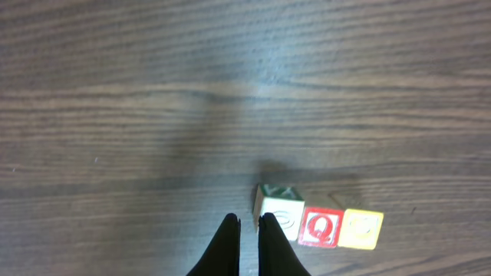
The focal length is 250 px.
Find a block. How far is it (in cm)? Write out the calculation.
Location: (362, 221)
Edge pixels: (357, 248), (364, 210)
Size in pixels = sqrt((364 - 357)^2 + (248 - 210)^2) = 39 px
True size: about 3.0 cm
Depth = focal length * true size / size in pixels = 250 * 3.0 / 39 = 19.2 cm
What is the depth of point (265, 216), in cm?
8.9
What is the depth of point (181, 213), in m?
0.204
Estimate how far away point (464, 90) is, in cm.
20.2
